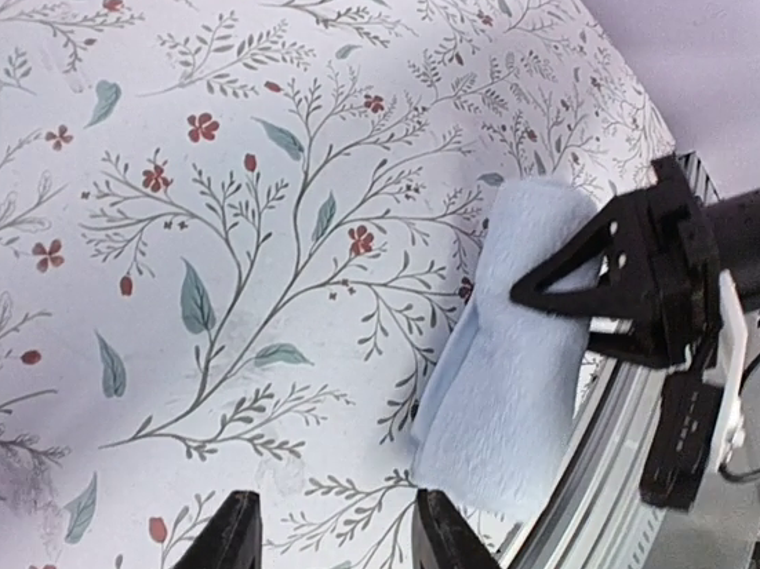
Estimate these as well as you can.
the blue towel at (493, 427) fingertip range: 0.116 meters
